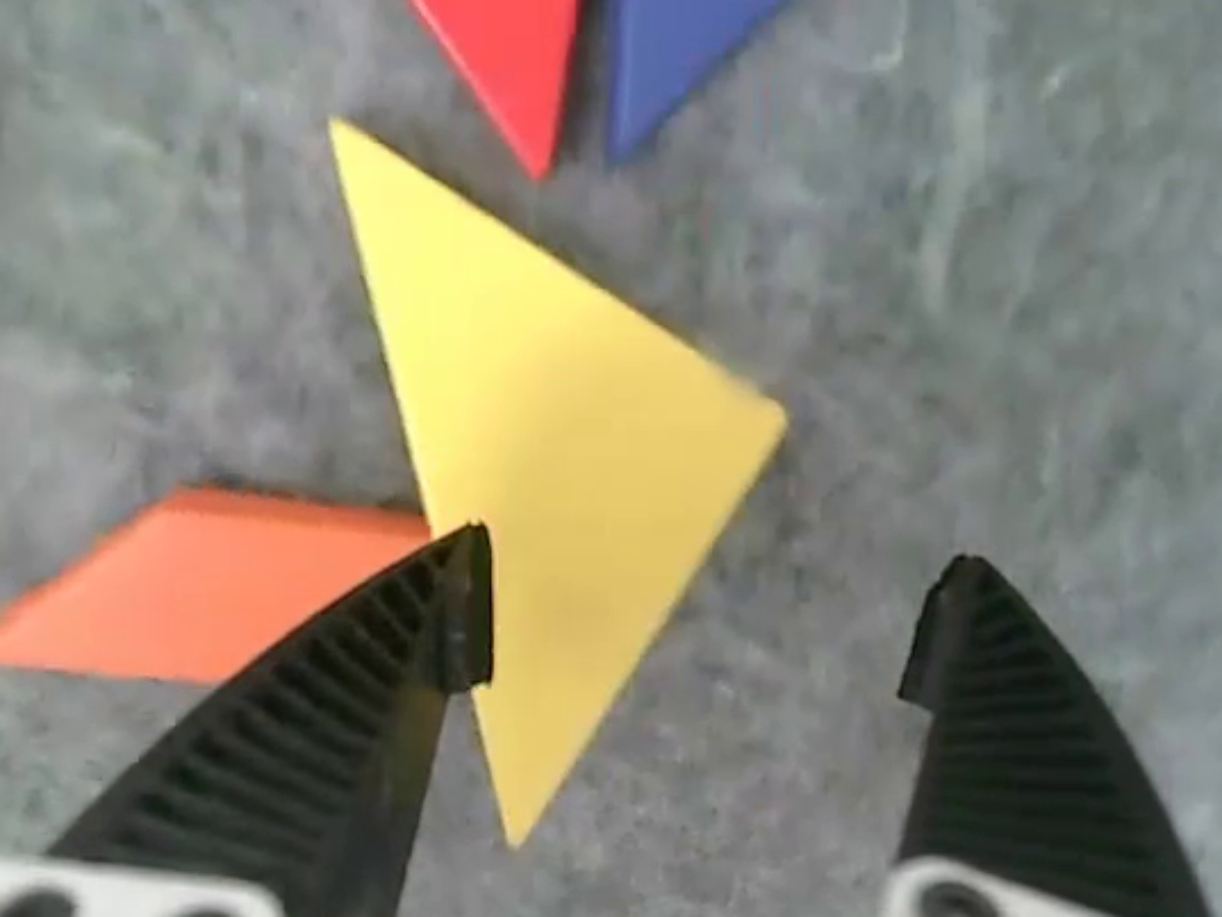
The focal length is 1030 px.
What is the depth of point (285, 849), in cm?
8.0
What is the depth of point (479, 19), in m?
0.123
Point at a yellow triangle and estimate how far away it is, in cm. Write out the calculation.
Location: (567, 426)
Edges: (420, 484), (764, 397)
Size in the image = sqrt((764 - 420)^2 + (484 - 397)^2) = 355 px
Physical size: about 4.7 cm
Distance = focal length * physical size / size in the image = 1030 * 4.7 / 355 = 13.6 cm
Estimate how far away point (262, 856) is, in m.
0.079
